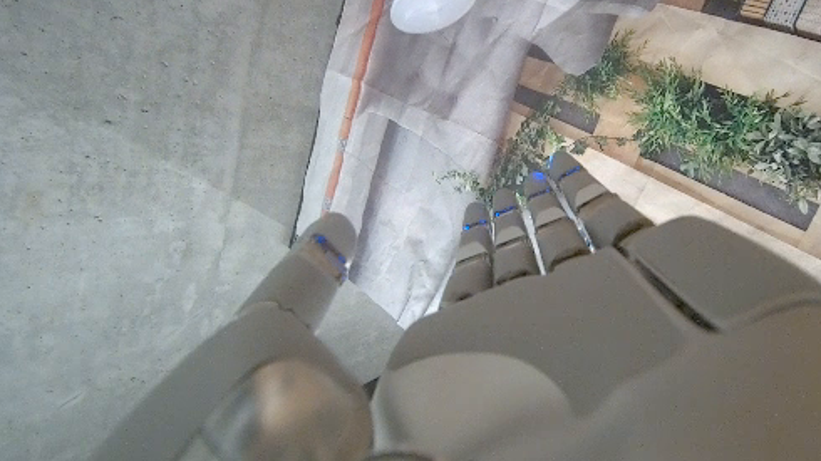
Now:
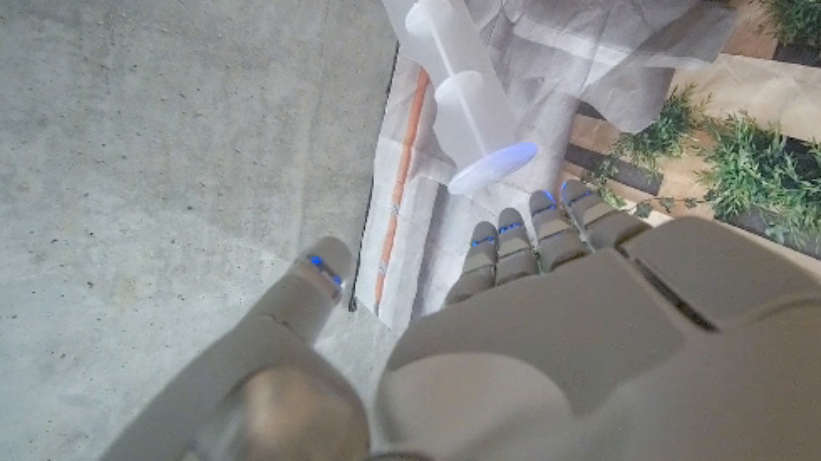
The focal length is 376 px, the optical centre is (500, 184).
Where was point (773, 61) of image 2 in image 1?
[701, 13]
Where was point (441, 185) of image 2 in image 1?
[391, 121]
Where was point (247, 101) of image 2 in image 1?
[176, 10]
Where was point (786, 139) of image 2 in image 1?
[704, 85]
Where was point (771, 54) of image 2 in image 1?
[700, 6]
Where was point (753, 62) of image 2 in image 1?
[684, 13]
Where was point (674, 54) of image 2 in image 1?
[619, 1]
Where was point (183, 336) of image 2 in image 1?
[101, 260]
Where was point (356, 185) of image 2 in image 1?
[300, 118]
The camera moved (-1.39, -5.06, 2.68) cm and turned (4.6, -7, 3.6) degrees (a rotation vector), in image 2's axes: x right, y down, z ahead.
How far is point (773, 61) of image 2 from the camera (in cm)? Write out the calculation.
In image 1: (701, 13)
Lens distortion: small, but non-square pixels can throw off triangulation
Depth by eye ≈ 44.4 cm
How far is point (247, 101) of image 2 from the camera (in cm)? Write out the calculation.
In image 1: (176, 10)
Lens distortion: small, but non-square pixels can throw off triangulation
Depth by eye ≈ 81.6 cm
